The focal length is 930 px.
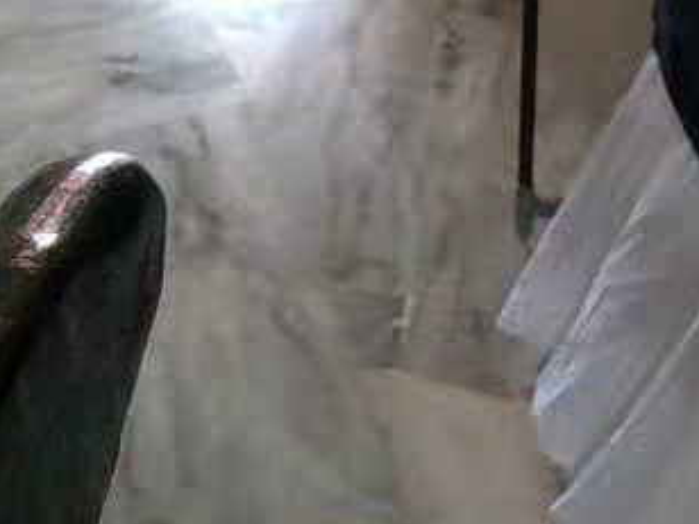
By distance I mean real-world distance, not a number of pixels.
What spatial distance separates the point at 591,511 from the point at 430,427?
0.177m

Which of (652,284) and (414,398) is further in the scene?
(414,398)

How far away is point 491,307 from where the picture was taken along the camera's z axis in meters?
1.001

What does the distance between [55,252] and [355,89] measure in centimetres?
118.5

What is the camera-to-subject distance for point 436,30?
4.339ft

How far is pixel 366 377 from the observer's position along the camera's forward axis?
954 mm

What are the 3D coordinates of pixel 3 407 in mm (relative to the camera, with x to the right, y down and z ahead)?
(-23, 10, 66)

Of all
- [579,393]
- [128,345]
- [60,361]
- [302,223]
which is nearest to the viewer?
[60,361]

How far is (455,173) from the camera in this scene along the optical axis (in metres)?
1.133

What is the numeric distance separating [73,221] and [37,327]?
0.014 meters

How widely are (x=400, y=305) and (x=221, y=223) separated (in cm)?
23.7

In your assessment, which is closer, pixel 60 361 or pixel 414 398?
pixel 60 361

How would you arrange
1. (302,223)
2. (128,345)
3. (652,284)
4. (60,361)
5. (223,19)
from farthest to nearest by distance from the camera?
(223,19)
(302,223)
(652,284)
(128,345)
(60,361)

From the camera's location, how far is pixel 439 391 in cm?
94.0

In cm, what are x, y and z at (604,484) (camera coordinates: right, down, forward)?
(21.2, 18.3, 78.4)

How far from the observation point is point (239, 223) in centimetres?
108.9

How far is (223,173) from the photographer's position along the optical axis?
3.752 feet

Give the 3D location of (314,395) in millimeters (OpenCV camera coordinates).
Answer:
(-33, 130, 942)

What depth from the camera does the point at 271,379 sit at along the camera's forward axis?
0.955 meters

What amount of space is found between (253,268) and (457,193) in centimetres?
26.0

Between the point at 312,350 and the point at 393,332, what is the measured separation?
8.7 centimetres

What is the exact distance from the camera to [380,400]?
937 mm
